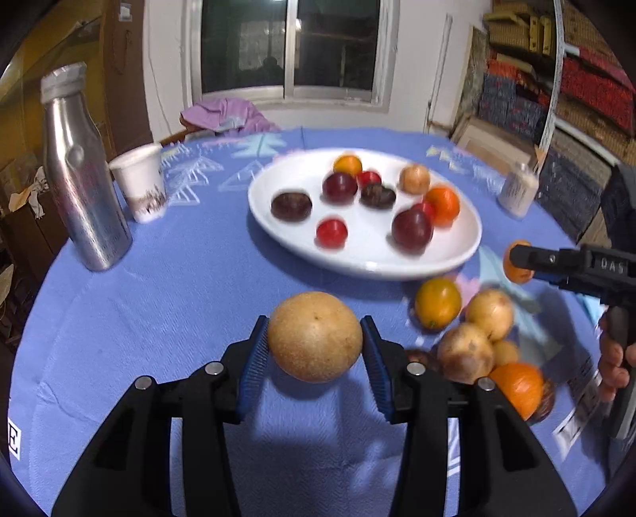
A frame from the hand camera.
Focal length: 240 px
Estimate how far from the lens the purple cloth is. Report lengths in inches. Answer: 34.3 inches
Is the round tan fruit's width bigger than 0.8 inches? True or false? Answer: True
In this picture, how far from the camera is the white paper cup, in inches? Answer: 8.7 inches
